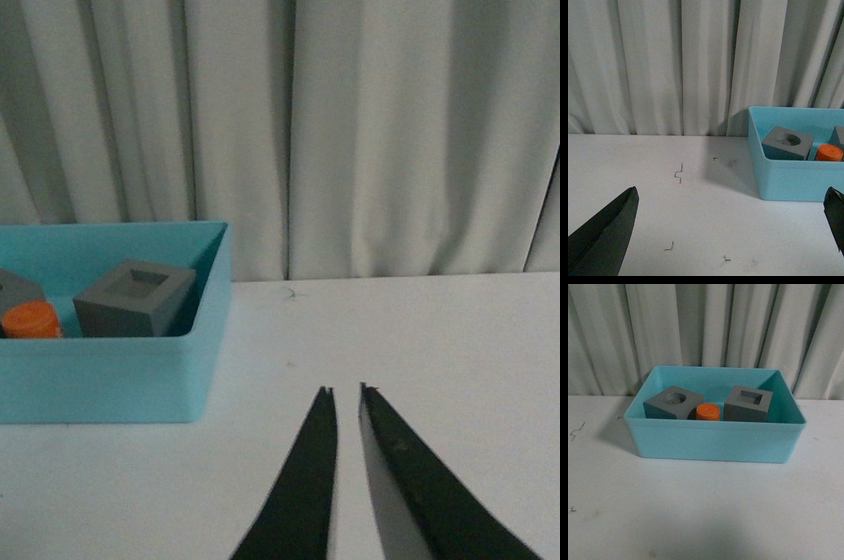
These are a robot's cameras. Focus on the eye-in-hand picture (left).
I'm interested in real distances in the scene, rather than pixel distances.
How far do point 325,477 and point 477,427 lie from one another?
0.42 m

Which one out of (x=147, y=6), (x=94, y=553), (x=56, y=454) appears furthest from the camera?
(x=147, y=6)

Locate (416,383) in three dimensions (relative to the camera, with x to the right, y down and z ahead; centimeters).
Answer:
(13.8, 10.5, 49.2)

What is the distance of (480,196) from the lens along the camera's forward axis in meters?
0.60

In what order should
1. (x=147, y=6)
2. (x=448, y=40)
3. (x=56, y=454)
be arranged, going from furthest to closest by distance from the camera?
1. (x=448, y=40)
2. (x=147, y=6)
3. (x=56, y=454)

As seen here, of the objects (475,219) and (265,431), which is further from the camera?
(475,219)

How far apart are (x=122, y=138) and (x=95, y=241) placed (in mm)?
132

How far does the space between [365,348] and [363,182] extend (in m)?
0.20

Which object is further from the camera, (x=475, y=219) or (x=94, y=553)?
(x=475, y=219)

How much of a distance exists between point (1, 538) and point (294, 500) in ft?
1.28

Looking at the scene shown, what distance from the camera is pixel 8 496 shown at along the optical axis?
1.278 ft

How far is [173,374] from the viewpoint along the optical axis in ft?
1.35

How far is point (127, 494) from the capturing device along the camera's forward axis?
38.8 centimetres

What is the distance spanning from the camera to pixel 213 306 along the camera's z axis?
493 mm

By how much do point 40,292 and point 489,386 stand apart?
46.9 cm

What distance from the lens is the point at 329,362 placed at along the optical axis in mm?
523

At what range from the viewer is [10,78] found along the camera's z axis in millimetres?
552

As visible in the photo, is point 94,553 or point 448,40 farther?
point 448,40

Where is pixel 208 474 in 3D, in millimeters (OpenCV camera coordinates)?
(-59, 161, 403)

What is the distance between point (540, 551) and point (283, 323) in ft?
1.10

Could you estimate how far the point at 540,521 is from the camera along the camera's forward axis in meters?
0.36

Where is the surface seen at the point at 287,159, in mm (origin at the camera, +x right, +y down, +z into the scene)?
(9, -143, 584)

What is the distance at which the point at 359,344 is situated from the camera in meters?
0.55
